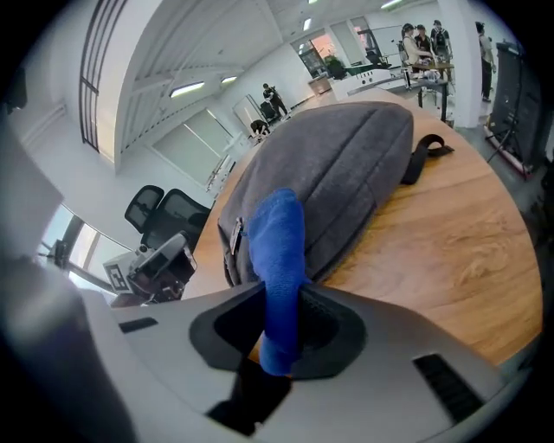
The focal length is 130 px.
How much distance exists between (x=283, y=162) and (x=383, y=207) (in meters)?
0.192

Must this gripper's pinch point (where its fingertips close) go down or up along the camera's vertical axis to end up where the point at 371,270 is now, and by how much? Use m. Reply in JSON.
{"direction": "down", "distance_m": 0.027}

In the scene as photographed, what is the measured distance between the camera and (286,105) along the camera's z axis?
449.1 cm

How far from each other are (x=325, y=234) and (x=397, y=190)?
189 mm

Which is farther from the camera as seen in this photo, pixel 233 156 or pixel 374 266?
pixel 233 156

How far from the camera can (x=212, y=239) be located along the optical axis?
0.515 meters

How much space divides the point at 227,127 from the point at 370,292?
22.051ft

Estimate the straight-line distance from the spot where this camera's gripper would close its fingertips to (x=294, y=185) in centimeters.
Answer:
11.6

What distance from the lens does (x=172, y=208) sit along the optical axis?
83.7cm

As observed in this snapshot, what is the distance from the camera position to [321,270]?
15.0cm

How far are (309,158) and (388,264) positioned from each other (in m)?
0.193

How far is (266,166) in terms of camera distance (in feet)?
0.693

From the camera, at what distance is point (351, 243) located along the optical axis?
15.1 centimetres

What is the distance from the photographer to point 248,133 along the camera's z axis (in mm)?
5584

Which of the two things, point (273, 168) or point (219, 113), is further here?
point (219, 113)

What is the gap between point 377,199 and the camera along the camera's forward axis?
0.453 ft

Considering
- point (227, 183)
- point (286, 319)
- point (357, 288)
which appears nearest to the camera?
point (286, 319)

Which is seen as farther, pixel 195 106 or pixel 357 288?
pixel 195 106

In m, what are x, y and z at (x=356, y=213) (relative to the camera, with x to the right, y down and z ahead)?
(0.089, -0.005, 0.136)

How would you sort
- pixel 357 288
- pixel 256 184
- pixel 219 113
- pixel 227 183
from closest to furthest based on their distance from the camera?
pixel 357 288 < pixel 256 184 < pixel 227 183 < pixel 219 113

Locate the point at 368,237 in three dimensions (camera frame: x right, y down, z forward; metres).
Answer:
(0.151, 0.033, 0.193)

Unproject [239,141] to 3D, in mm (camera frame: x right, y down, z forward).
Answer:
(-1357, -2702, 4145)

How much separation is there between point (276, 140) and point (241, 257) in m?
0.223

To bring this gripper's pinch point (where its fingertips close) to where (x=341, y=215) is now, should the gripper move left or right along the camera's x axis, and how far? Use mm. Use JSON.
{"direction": "right", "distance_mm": 79}

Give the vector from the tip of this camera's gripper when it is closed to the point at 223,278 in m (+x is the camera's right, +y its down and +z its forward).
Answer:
(-0.153, 0.126, 0.246)

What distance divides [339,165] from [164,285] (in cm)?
34.4

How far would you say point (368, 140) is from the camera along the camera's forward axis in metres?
0.129
